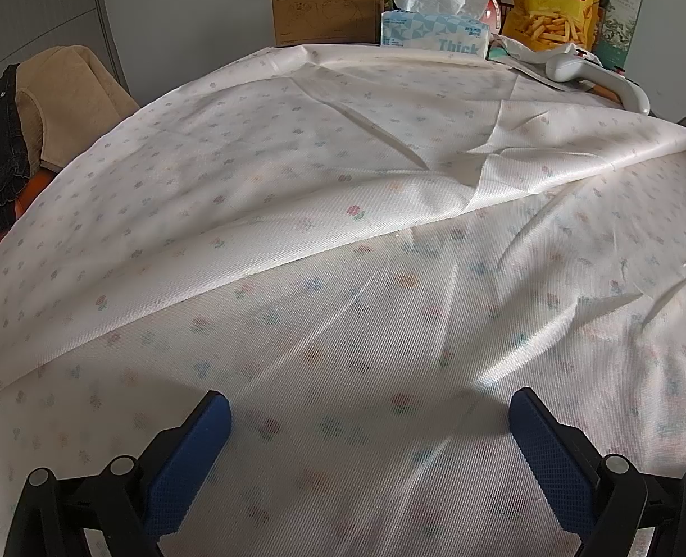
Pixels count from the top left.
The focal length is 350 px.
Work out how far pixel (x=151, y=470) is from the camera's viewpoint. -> roughly 6.6 centimeters
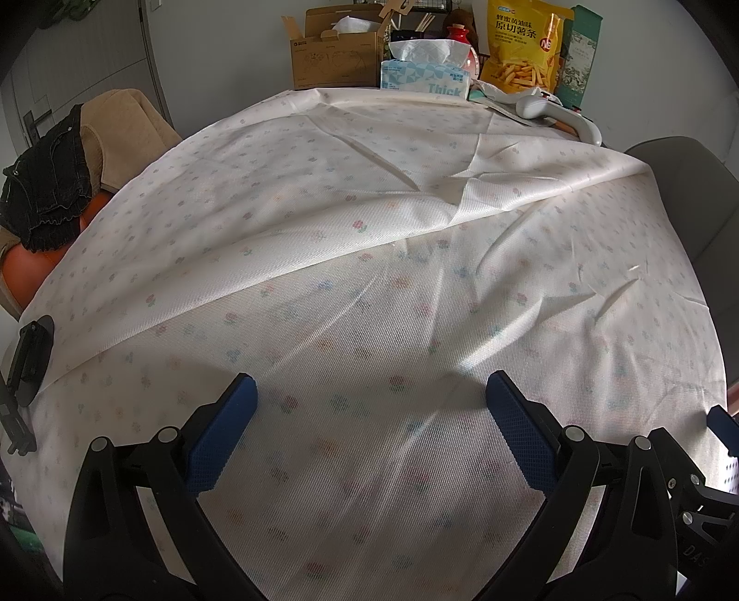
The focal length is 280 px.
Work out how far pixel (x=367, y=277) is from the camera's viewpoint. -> roughly 14.9 centimeters
